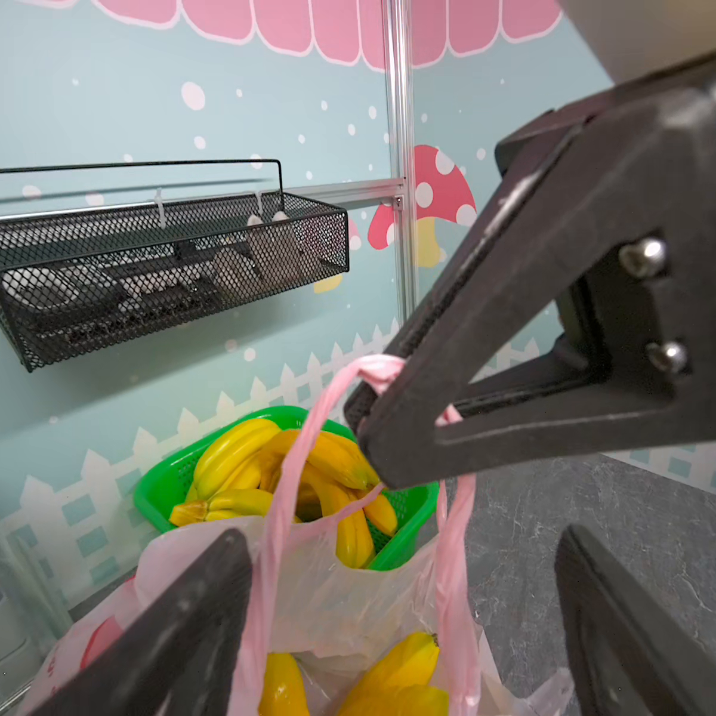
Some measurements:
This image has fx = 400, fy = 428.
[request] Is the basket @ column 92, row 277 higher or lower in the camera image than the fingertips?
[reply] higher
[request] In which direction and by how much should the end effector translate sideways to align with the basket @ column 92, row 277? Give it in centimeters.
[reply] 26.4cm to the left
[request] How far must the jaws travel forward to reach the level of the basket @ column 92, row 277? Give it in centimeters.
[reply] 26.7cm
